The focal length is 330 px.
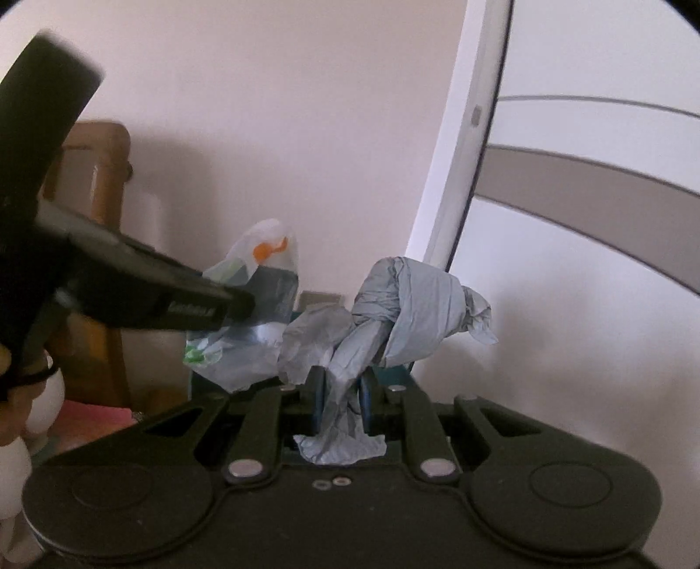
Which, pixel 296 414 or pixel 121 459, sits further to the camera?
pixel 296 414

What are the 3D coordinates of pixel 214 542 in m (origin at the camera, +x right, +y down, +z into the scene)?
(-0.022, 0.038, 0.037)

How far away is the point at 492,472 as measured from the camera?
0.183ft

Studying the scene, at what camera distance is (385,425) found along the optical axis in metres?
0.09

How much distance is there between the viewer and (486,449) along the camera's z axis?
66 mm

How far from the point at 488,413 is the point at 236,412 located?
69 millimetres

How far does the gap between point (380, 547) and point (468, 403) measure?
2.10 inches

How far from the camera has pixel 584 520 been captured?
0.122 ft

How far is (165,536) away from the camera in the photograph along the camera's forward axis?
35 mm

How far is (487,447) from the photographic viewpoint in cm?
6.6

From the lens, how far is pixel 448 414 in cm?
8.4

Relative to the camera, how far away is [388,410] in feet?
0.30

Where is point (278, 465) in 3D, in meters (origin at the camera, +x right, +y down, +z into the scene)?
(-0.016, 0.034, 0.060)

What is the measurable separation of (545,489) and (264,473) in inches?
2.20

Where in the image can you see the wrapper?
(258, 280)

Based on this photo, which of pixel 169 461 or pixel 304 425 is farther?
pixel 304 425

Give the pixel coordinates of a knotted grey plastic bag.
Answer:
(411,306)

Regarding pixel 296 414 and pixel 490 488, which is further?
pixel 296 414

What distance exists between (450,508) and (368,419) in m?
0.05
